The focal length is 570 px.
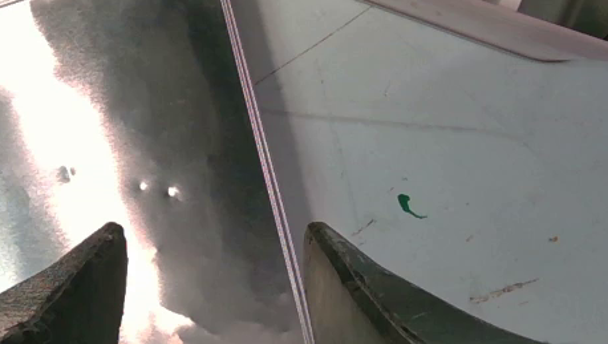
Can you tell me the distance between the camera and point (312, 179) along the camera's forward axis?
0.220 meters

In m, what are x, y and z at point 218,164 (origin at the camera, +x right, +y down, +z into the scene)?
(-0.034, -0.003, 0.220)

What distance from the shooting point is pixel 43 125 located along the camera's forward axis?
0.220 meters

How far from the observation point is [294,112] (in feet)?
0.709

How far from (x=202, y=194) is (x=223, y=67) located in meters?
0.050

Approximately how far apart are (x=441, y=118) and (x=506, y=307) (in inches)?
2.92

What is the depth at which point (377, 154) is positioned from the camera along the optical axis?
0.218 m

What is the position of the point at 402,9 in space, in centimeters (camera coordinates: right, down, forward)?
(3.2, -5.5, 19.9)

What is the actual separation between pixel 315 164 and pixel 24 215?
123 millimetres

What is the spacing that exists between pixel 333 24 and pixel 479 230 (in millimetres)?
92

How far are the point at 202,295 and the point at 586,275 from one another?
142 millimetres

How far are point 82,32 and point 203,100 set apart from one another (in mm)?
55

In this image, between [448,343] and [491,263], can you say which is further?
[491,263]

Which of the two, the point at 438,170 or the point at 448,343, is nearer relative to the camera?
the point at 448,343

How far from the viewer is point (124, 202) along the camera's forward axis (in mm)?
224

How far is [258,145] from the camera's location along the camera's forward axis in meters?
0.218

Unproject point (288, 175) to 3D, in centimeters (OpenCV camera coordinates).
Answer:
(-0.6, 0.2, 22.0)

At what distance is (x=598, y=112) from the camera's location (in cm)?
21.2

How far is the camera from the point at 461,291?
22.5 cm

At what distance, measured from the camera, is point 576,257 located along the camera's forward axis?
22.1cm

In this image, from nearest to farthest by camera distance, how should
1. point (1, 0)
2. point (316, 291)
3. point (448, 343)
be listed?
point (448, 343), point (316, 291), point (1, 0)

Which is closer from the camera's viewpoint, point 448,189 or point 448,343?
point 448,343

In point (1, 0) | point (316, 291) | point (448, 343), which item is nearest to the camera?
point (448, 343)
